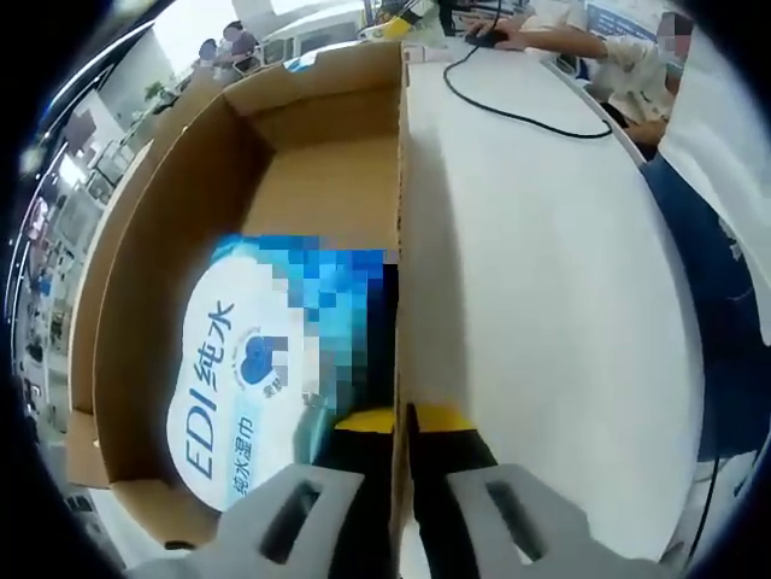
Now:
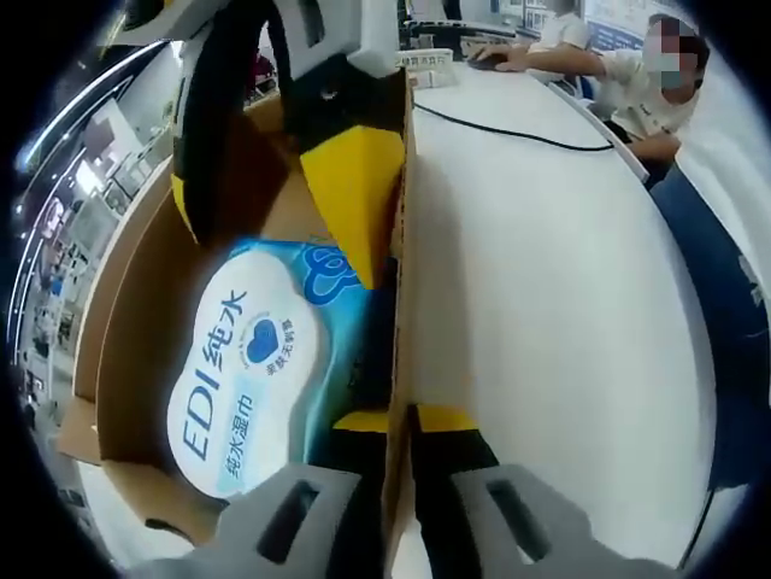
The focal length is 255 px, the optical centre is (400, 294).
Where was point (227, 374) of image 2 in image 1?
[223, 394]
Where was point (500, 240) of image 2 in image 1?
[497, 231]
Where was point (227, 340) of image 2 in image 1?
[218, 358]
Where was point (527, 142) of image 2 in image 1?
[525, 126]
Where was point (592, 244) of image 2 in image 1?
[590, 237]
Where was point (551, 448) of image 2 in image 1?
[543, 443]
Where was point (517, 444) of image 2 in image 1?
[511, 440]
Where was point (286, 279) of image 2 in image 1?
[274, 288]
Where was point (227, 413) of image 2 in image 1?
[228, 434]
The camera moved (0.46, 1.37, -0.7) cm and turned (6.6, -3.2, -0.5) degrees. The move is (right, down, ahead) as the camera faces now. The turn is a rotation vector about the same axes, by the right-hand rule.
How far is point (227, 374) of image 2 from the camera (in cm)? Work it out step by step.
In image 1: (223, 394)
Lens distortion: too large to triangulate
Depth by eye ≈ 7.6 cm
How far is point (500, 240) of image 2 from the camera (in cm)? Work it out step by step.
In image 1: (497, 231)
Lens distortion: too large to triangulate
Depth by eye ≈ 16.0 cm
